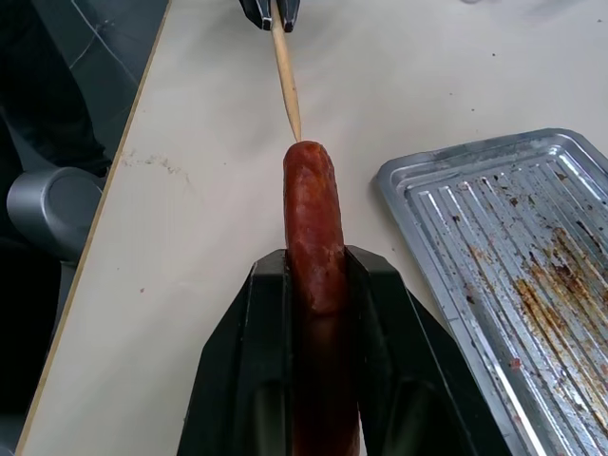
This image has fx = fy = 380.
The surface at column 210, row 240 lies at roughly 0.213 m from the camera.
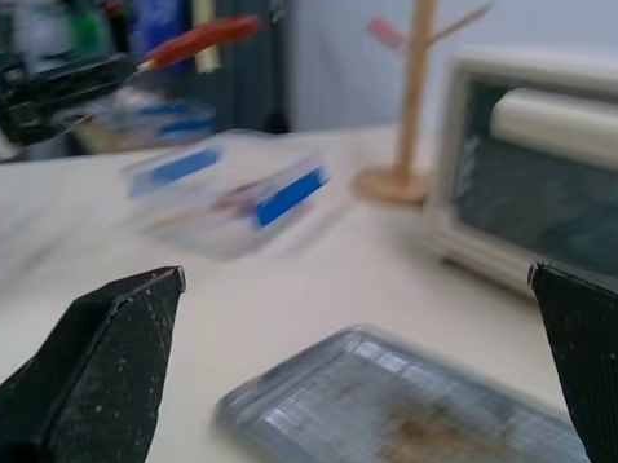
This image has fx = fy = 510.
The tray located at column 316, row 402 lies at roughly 0.285 m from the camera.
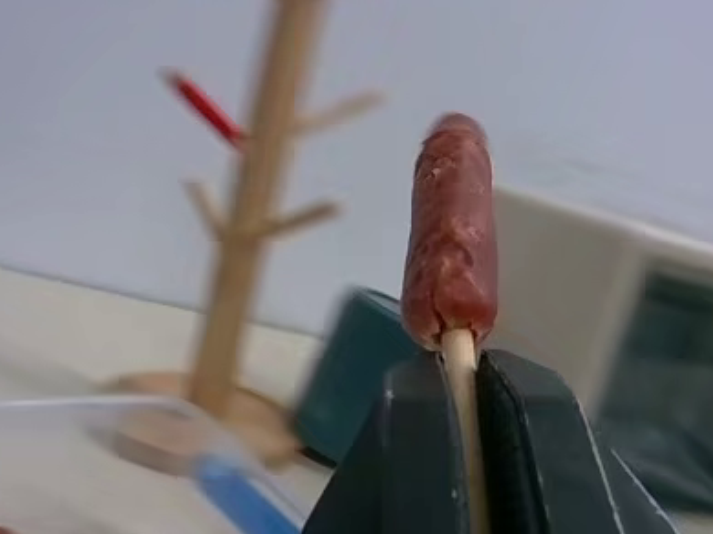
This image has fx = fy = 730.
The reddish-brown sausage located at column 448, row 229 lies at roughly 0.115 m from the camera.
